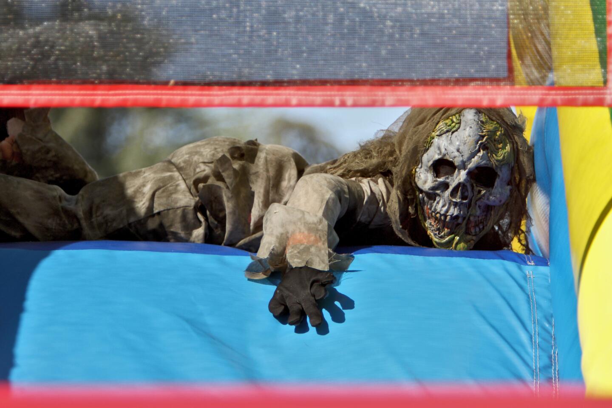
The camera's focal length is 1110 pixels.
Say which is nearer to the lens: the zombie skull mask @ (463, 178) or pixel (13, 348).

Pixel (13, 348)

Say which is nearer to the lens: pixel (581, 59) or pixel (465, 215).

Pixel (581, 59)

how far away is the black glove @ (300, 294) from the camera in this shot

1.90 metres

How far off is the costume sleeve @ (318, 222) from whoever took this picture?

2.06 metres

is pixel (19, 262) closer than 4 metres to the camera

Yes

